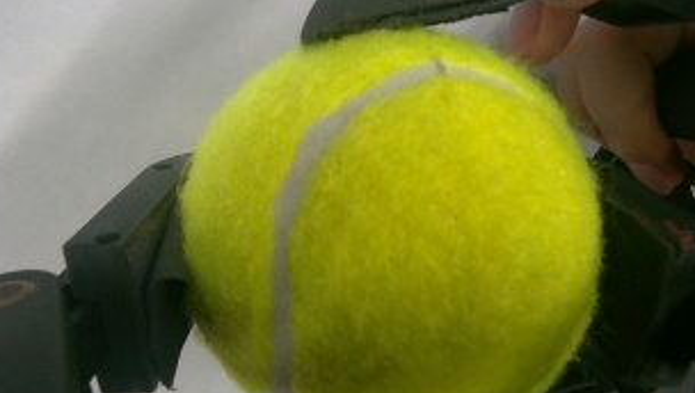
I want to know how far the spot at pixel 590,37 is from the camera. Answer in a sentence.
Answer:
The photo places the spot at pixel 590,37 at a depth of 0.140 m.
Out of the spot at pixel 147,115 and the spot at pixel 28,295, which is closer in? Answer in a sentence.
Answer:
Checking the spot at pixel 147,115 against the spot at pixel 28,295, the one with less depth is the spot at pixel 28,295.
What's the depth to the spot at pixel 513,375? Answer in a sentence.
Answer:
The spot at pixel 513,375 appears at a camera distance of 0.058 m.
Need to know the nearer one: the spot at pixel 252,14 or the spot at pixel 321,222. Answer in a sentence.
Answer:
Weighing the spot at pixel 252,14 against the spot at pixel 321,222 for camera distance, the nearer is the spot at pixel 321,222.
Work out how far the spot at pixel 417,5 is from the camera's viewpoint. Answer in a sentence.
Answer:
Seen from the camera, the spot at pixel 417,5 lies at a depth of 0.070 m.
